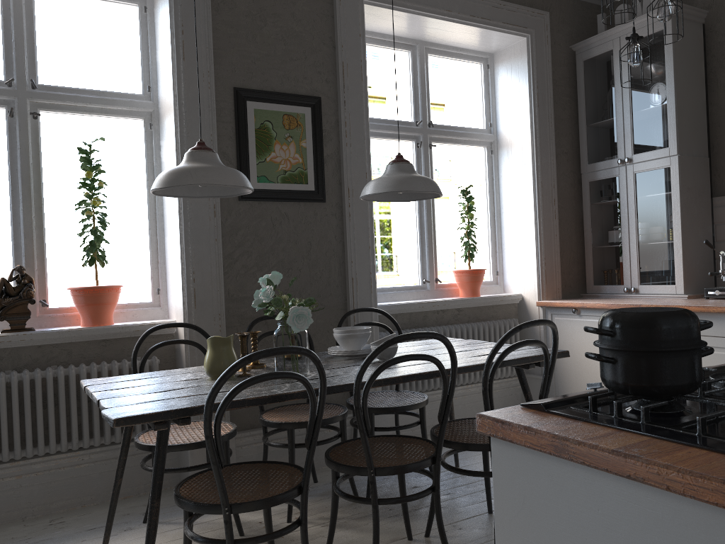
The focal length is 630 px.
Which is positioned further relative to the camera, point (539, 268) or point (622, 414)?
point (539, 268)

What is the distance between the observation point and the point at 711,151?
427 cm

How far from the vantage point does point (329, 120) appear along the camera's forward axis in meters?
3.71

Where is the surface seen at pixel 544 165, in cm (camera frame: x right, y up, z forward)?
(113, 78, 458)

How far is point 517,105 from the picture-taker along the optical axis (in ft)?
15.3

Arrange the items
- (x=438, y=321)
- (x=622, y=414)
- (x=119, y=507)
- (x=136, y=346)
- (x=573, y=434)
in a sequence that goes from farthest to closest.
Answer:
(x=438, y=321) > (x=119, y=507) > (x=136, y=346) > (x=622, y=414) > (x=573, y=434)

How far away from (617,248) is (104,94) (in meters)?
3.45

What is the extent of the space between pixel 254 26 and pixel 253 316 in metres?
1.61

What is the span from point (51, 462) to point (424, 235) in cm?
268

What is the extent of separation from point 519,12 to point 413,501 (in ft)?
11.1

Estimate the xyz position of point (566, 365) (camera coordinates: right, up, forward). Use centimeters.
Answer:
(122, -65, 433)

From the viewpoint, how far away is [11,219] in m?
3.21

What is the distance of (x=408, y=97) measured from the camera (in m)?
8.75

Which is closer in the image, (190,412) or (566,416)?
(566,416)

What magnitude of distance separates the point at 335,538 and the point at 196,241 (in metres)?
1.63

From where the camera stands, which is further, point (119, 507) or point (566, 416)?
point (119, 507)

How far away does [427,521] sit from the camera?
2627 mm

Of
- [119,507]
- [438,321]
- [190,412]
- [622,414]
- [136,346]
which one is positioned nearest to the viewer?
[622,414]

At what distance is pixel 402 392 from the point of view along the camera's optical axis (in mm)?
3504

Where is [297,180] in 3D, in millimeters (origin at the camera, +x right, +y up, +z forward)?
(-530, 525, 3589)

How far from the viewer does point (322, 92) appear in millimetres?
3692

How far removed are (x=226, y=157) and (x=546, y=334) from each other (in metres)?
2.52

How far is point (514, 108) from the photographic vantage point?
4684 millimetres
